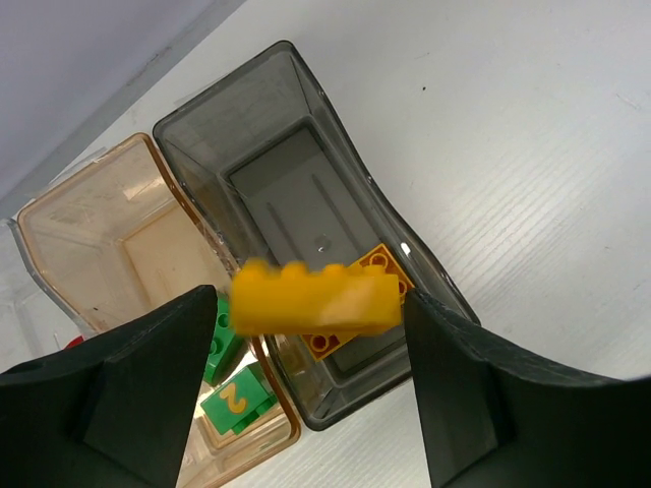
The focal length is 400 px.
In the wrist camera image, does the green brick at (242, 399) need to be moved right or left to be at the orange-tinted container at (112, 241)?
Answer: left
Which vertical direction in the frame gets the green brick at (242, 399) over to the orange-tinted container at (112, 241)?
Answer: up
